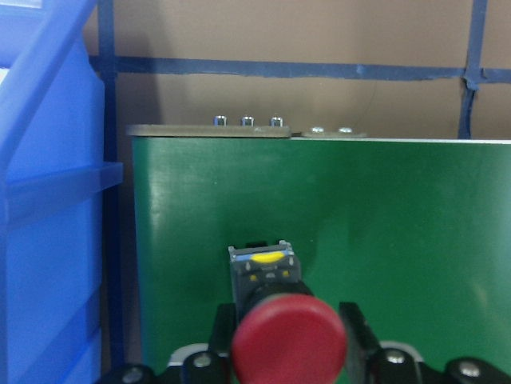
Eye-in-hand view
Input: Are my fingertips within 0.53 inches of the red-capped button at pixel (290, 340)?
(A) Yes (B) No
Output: (B)
